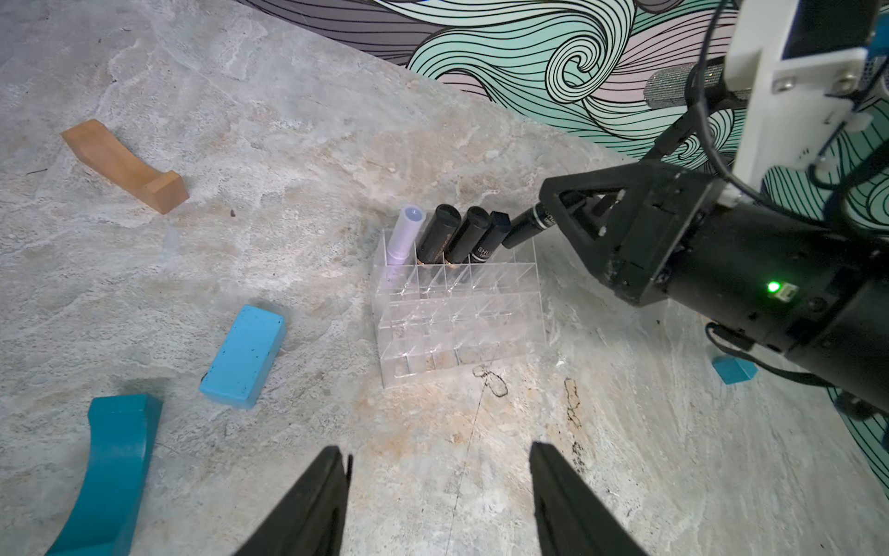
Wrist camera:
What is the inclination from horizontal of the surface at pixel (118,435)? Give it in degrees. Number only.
30

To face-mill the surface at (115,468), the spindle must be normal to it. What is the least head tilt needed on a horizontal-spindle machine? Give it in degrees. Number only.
81

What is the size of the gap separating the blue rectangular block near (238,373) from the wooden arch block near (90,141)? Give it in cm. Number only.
11.0

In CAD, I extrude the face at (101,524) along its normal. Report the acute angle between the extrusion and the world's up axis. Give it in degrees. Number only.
36

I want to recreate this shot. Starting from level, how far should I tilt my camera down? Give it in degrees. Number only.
52

